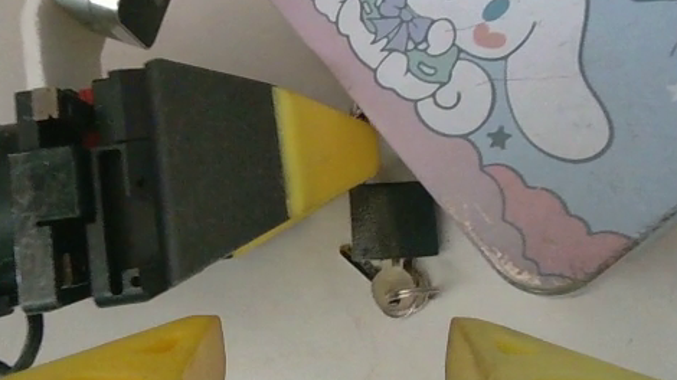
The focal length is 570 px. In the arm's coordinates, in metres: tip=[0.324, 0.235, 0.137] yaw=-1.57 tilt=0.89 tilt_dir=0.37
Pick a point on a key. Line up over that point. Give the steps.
Key: pixel (399, 294)
Spot straight below the gripper: (419, 344)
Gap right in the picture ≈ -0.026 m
Gap up in the picture ≈ 0.018 m
Picture right, in the arm's axes = (cos(yaw), sin(yaw)) = (cos(-1.57), sin(-1.57)) = (0.001, -1.000)
Picture up, in the arm's axes = (-sin(yaw), cos(yaw)) = (1.000, 0.001)
Move = gap right · picture right + gap up · picture up = -0.026 · (0.001, -1.000) + 0.018 · (1.000, 0.001) = (0.018, 0.026) m
Goal = tip + move = (0.324, 0.235) + (0.018, 0.026) = (0.342, 0.261) m
Length of the move = √(0.018² + 0.026²) = 0.032 m
Lined up before the move (within 0.02 m)? 0.032 ≥ 0.02, so no
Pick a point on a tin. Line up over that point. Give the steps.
Tin: pixel (517, 13)
Spot straight below the gripper: (419, 344)
Gap right in the picture ≈ 0.032 m
Gap up in the picture ≈ 0.082 m
Picture right, in the arm's axes = (cos(yaw), sin(yaw)) = (cos(-1.57), sin(-1.57)) = (0.001, -1.000)
Picture up, in the arm's axes = (-sin(yaw), cos(yaw)) = (1.000, 0.001)
Move = gap right · picture right + gap up · picture up = 0.032 · (0.001, -1.000) + 0.082 · (1.000, 0.001) = (0.082, -0.032) m
Goal = tip + move = (0.324, 0.235) + (0.082, -0.032) = (0.406, 0.203) m
Length of the move = √(0.082² + (-0.032)²) = 0.088 m
Lined up before the move (within 0.02 m)? 0.088 ≥ 0.02, so no
